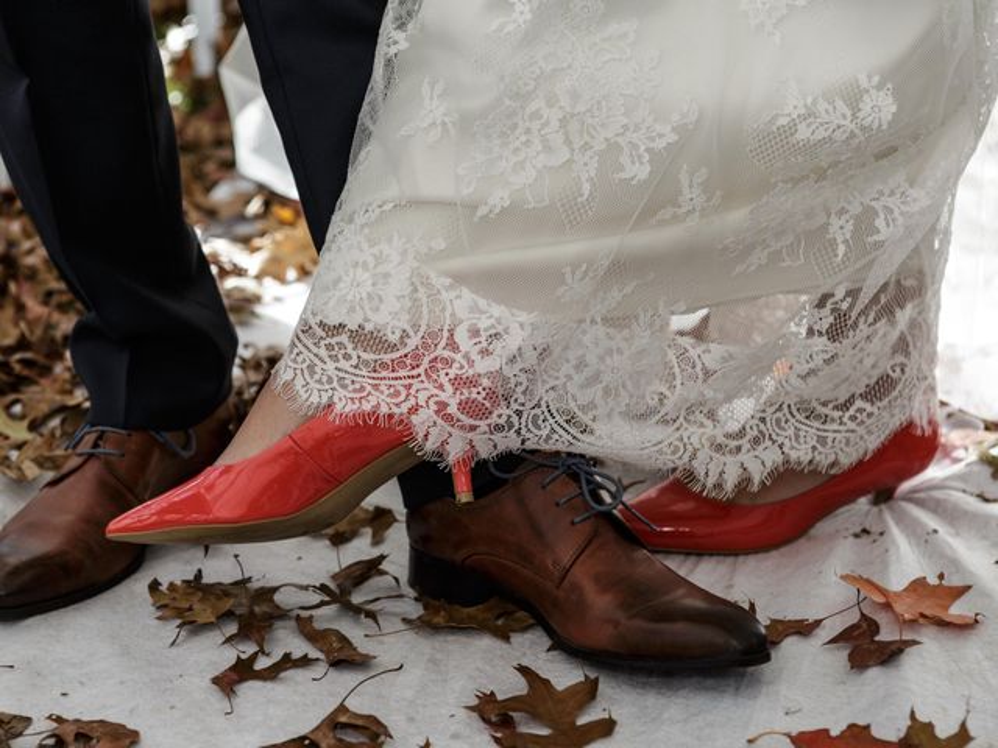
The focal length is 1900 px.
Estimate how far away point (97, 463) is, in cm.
150.0
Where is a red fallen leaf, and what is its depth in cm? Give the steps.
Location: (917, 600)
Endpoints: (842, 580), (976, 616)
Apparent size = √((976 − 842)² + (616 − 580)²) = 139 px
Actual size ≈ 10.0 cm
Distance = focal length × actual size / apparent size = 1900 × 10.0 / 139 = 136.7 cm
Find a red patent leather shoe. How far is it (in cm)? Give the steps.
Location: (281, 488)
Endpoints: (109, 535), (465, 460)
Apparent size = √((465 − 109)² + (535 − 460)²) = 364 px
Actual size ≈ 25.2 cm
Distance = focal length × actual size / apparent size = 1900 × 25.2 / 364 = 131.5 cm
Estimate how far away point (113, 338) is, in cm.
151.6
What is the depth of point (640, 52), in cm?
126.1
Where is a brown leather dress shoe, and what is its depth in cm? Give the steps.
Location: (576, 577)
Endpoints: (410, 511), (769, 658)
Apparent size = √((769 − 410)² + (658 − 511)²) = 388 px
Actual size ≈ 27.2 cm
Distance = focal length × actual size / apparent size = 1900 × 27.2 / 388 = 133.2 cm
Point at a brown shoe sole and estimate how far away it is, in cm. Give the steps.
Location: (484, 589)
Endpoints: (409, 571), (767, 661)
Apparent size = √((767 − 409)² + (661 − 571)²) = 369 px
Actual size ≈ 27.4 cm
Distance = focal length × actual size / apparent size = 1900 × 27.4 / 369 = 141.1 cm
